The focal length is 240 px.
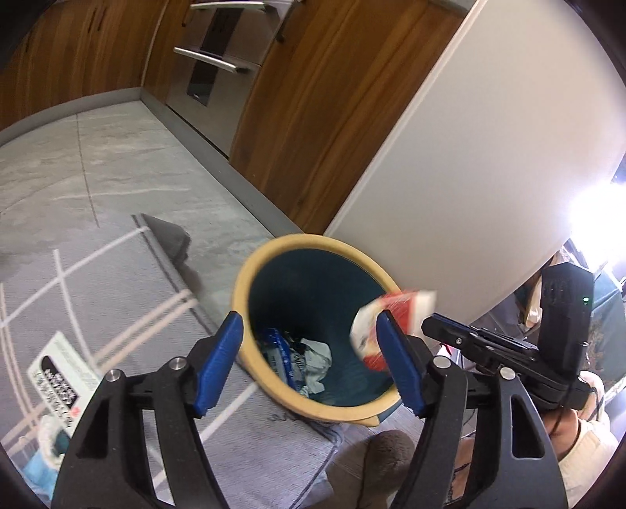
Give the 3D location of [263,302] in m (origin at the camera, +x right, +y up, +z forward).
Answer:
(-0.071, -0.070, 0.359)

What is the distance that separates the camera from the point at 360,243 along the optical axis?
0.409 meters

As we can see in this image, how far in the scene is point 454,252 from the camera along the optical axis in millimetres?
319

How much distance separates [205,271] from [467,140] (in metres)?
0.581

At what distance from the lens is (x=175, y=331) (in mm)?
215

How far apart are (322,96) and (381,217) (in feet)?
0.995

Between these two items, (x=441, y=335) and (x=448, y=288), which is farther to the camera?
(x=448, y=288)

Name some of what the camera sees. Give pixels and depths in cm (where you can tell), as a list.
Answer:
- white appliance wall (469, 148): 24.8 cm
- white printed carton (58, 364)

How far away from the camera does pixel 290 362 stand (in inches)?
14.77

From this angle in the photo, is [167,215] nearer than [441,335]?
No

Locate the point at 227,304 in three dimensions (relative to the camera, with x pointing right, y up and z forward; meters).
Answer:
(-0.185, -0.107, 0.515)

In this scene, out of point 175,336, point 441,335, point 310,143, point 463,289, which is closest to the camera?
point 441,335

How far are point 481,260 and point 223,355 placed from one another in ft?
1.178

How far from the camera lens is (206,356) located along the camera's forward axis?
0.260ft

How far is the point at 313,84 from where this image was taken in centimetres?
43.4

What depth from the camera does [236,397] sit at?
0.199 metres

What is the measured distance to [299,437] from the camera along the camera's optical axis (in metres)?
0.194

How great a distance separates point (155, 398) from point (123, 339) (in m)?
0.196
